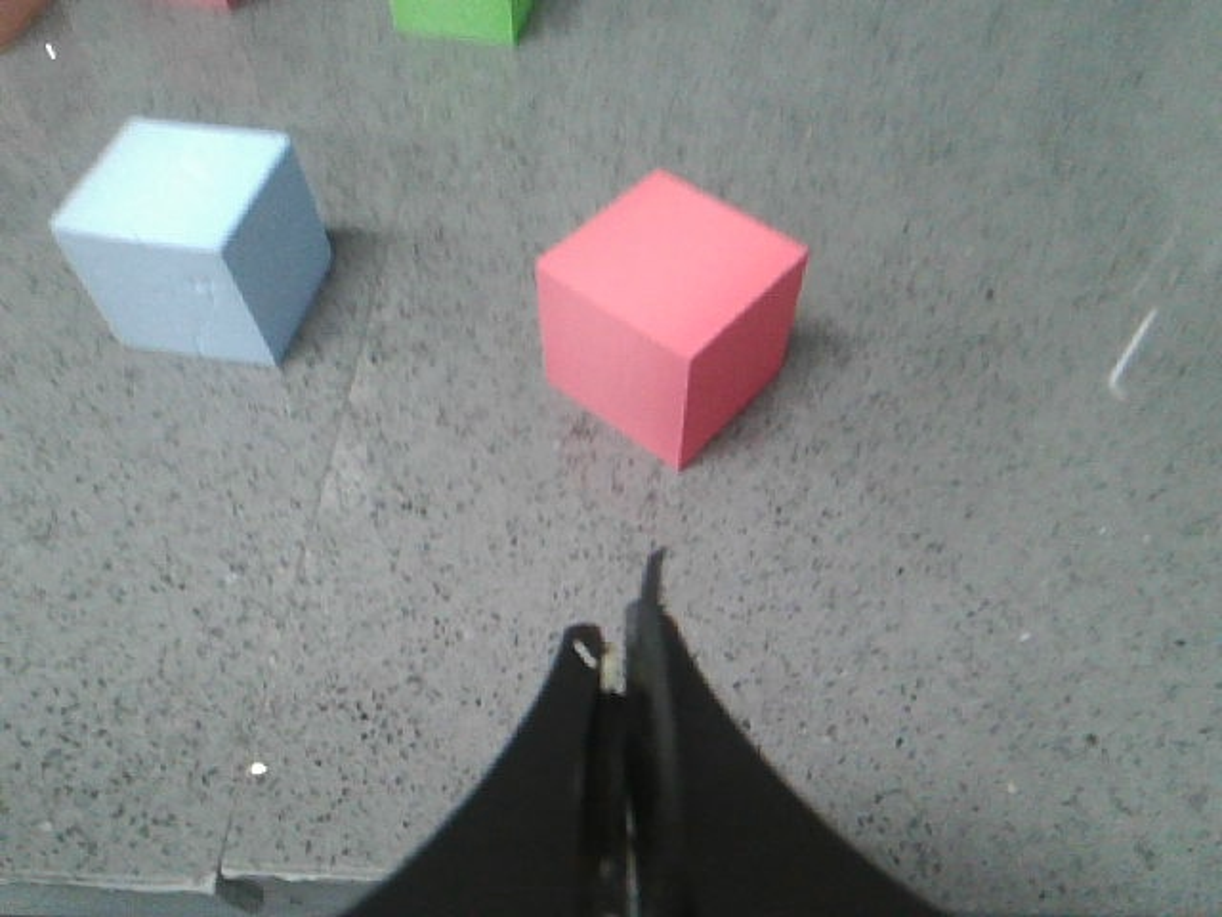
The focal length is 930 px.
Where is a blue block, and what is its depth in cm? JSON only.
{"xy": [193, 237], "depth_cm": 29.5}
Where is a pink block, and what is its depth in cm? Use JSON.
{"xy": [669, 297], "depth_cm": 27.5}
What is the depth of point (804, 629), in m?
0.277
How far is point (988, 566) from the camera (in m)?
0.288
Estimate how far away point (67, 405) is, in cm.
33.0
